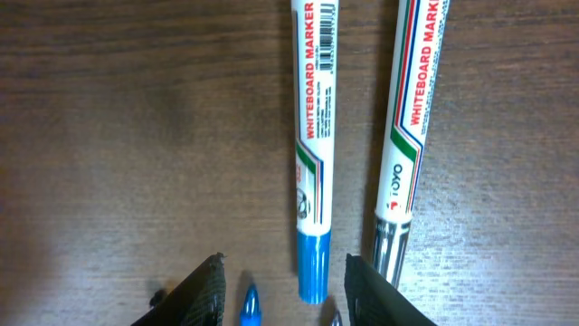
[INFO] TCP to the dark blue cap seen at <312, 244> along tool axis: 29 millimeters
[INFO] the dark blue cap seen at <312, 244> offset from gripper (L/R): right 11 millimeters
